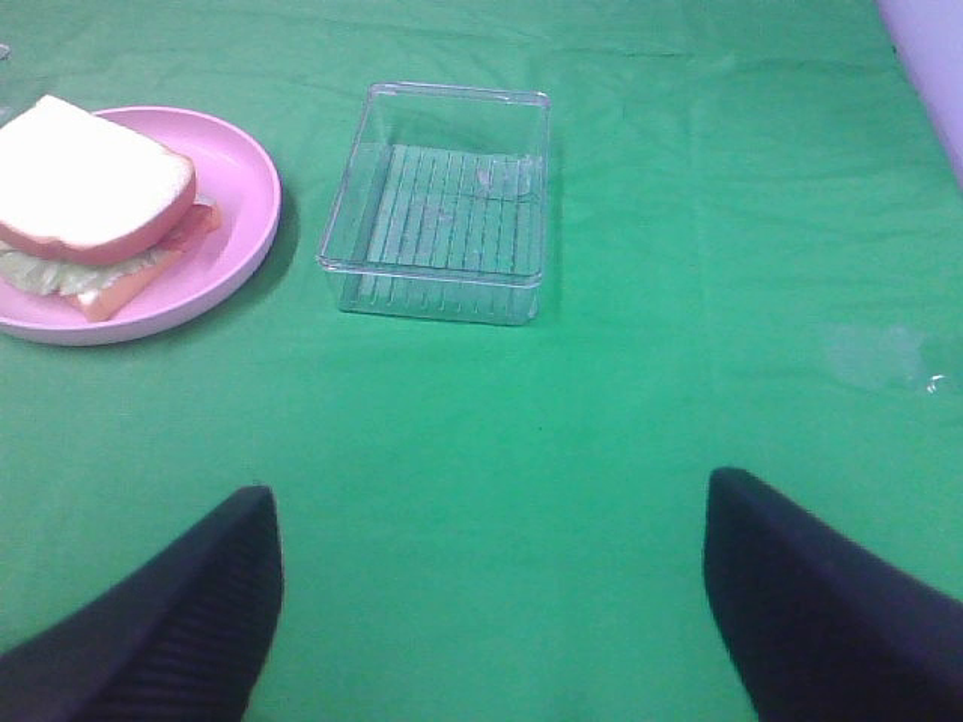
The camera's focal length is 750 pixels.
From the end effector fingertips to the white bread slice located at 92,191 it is 43.1 cm.
